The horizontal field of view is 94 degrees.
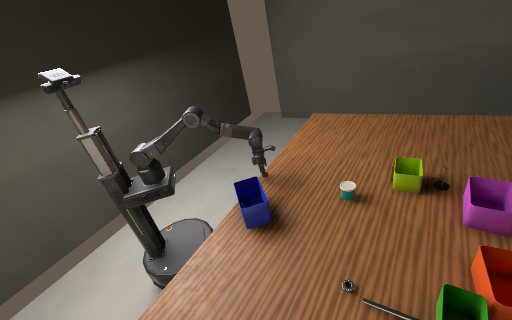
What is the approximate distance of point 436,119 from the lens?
1632 millimetres

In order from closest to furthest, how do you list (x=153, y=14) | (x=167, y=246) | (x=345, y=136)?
1. (x=345, y=136)
2. (x=167, y=246)
3. (x=153, y=14)

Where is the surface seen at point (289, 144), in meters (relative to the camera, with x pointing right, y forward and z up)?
(0.244, 1.739, 0.113)

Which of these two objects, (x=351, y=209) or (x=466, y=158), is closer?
(x=351, y=209)

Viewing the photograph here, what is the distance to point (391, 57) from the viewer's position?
303.9cm

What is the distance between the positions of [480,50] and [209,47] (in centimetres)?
337.7

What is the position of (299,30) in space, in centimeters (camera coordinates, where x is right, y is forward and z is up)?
(62.3, 341.6, 185.5)

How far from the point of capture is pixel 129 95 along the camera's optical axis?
270.4 cm

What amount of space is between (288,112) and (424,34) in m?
2.096

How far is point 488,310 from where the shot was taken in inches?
24.52

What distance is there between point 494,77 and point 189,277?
3.662 meters

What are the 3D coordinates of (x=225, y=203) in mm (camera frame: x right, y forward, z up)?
(-328, 2561, -467)

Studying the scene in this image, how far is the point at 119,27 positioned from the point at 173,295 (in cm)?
276.4

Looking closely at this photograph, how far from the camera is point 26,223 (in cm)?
207.4

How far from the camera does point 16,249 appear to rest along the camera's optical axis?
203.8cm

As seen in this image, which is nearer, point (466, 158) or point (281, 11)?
point (466, 158)

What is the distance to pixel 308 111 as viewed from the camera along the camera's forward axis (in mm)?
4015

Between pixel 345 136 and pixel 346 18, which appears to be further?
pixel 346 18

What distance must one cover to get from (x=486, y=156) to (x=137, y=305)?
2380mm

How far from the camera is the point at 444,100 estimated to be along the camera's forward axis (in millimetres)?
2999

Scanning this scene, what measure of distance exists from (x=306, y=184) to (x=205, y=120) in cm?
65.4

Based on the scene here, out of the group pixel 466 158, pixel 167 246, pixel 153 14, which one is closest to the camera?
pixel 466 158

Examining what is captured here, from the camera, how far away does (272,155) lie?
3.241 metres
